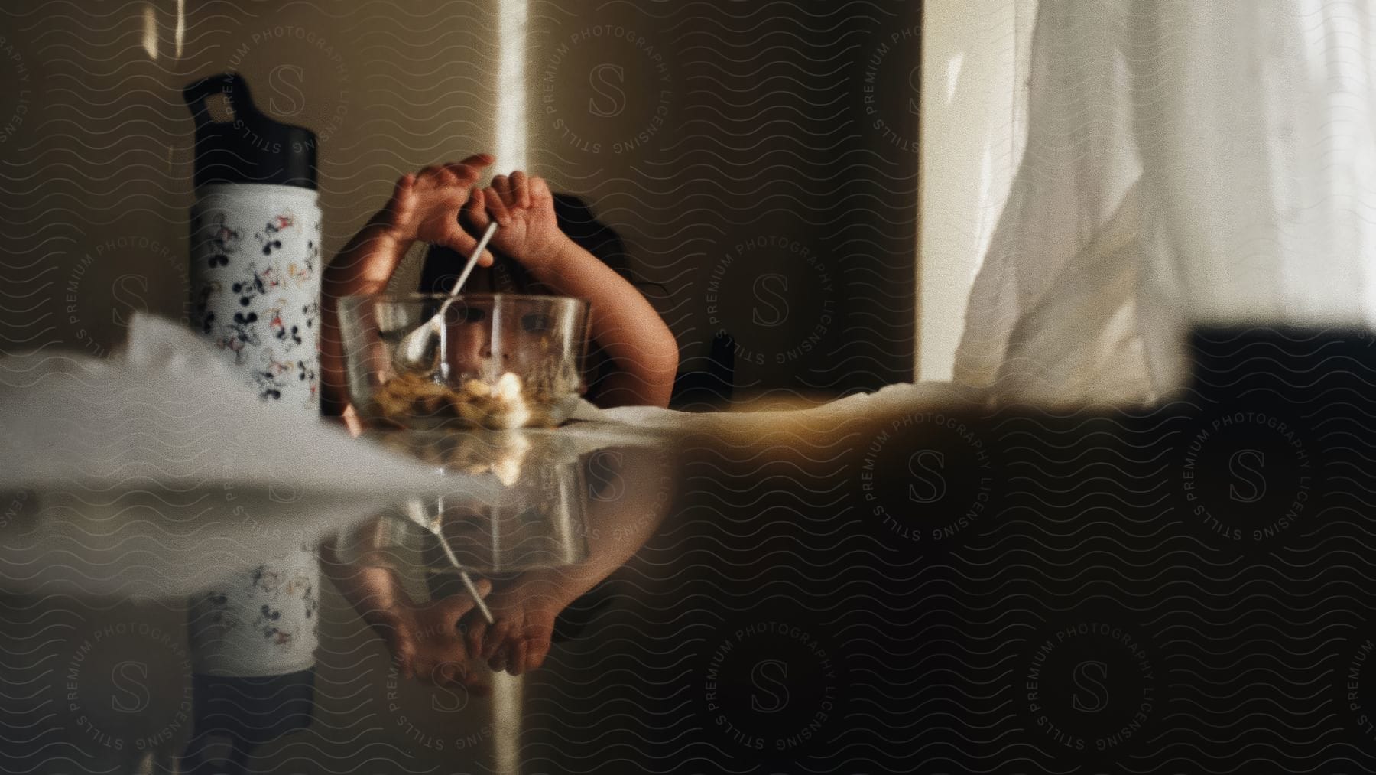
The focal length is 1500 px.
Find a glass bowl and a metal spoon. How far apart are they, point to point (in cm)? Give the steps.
Glass bowl: at (467, 359), depth ≈ 87.0 cm
Metal spoon: at (433, 328), depth ≈ 86.7 cm
Difference across the image ≈ 2.6 cm
Depth difference = 87.0 - 86.7 = 0.3 cm
Straight-line distance = sqrt(difference across the image^2 + depth difference^2) = sqrt(2.6^2 + 0.3^2) = 2.6 cm
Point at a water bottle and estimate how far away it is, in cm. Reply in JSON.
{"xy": [258, 244], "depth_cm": 86.9}
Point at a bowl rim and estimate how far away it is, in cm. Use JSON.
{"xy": [464, 296], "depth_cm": 86.8}
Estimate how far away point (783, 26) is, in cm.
88.2
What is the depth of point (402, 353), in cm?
86.7
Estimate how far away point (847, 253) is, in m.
0.879
